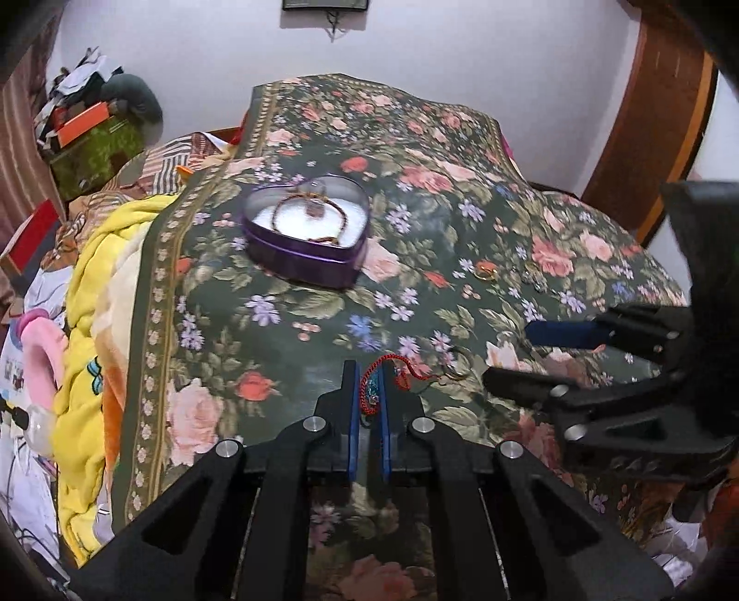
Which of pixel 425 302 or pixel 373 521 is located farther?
pixel 425 302

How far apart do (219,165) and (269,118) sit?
26.9 cm

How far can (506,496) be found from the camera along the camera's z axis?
50 millimetres

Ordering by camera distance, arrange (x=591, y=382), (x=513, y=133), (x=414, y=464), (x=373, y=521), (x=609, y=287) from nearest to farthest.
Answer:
(x=414, y=464) → (x=373, y=521) → (x=591, y=382) → (x=609, y=287) → (x=513, y=133)

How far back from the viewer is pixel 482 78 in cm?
114.4

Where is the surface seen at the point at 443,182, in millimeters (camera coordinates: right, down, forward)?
(76, -121, 274)

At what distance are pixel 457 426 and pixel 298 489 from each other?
0.351 ft

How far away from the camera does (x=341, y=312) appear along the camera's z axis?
0.575ft

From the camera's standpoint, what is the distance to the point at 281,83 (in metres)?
0.52

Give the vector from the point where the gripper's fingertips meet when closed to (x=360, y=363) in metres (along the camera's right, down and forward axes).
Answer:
(-0.006, 0.001, 0.021)

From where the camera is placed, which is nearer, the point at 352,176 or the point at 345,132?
the point at 352,176

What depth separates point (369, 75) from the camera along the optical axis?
112.1 centimetres

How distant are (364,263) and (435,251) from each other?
67 millimetres

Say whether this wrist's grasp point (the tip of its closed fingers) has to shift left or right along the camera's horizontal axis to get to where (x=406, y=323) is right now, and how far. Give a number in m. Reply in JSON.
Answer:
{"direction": "right", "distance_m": 0.023}

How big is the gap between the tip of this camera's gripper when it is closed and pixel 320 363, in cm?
3.2

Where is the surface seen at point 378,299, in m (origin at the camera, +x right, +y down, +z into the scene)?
(0.006, 0.001, 0.190)

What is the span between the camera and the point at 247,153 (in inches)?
17.02

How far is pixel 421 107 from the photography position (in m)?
0.65

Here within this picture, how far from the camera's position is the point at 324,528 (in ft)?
0.31

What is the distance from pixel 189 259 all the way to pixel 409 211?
0.19 meters

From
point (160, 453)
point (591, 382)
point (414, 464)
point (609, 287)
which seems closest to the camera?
point (414, 464)

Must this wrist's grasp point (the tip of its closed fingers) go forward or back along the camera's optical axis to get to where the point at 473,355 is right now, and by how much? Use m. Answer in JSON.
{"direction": "forward", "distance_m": 0.041}

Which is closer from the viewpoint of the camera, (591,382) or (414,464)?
(414,464)

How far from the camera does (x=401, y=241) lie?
0.775 ft

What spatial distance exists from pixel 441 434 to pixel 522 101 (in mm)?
1935

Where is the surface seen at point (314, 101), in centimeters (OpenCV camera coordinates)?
(-13.2, -45.9, 54.2)

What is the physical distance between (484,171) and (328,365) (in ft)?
2.19
